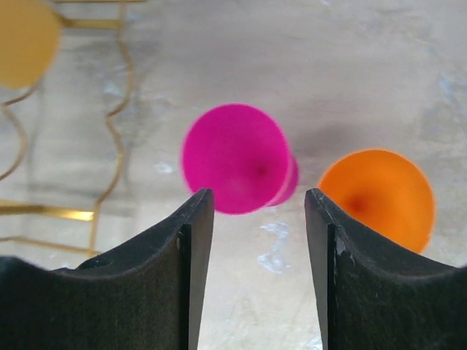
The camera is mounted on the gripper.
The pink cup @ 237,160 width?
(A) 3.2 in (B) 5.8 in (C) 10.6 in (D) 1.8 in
(A) 3.2 in
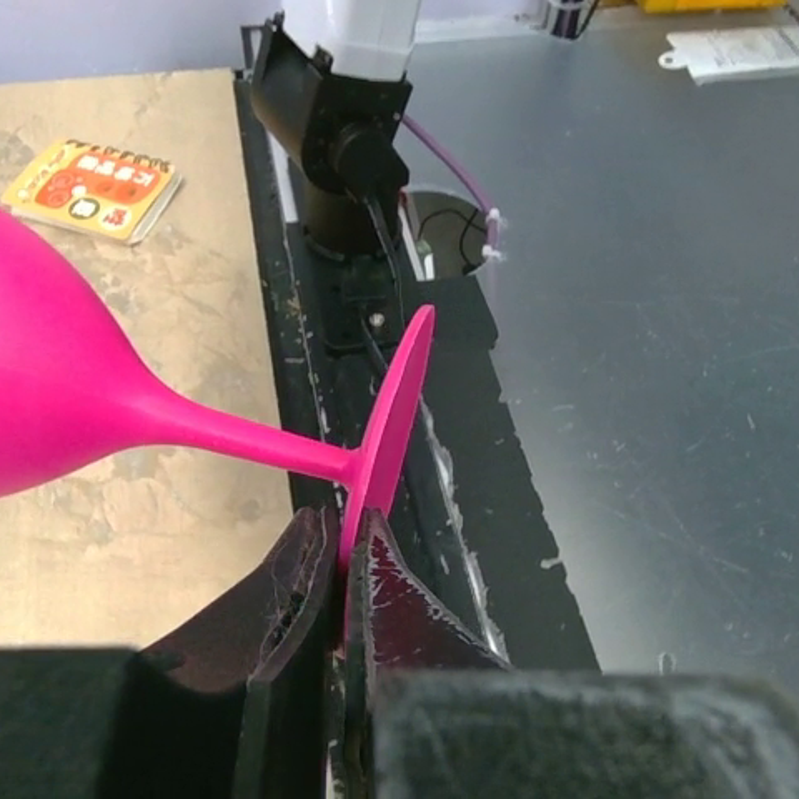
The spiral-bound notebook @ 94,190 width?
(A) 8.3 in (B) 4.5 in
(B) 4.5 in
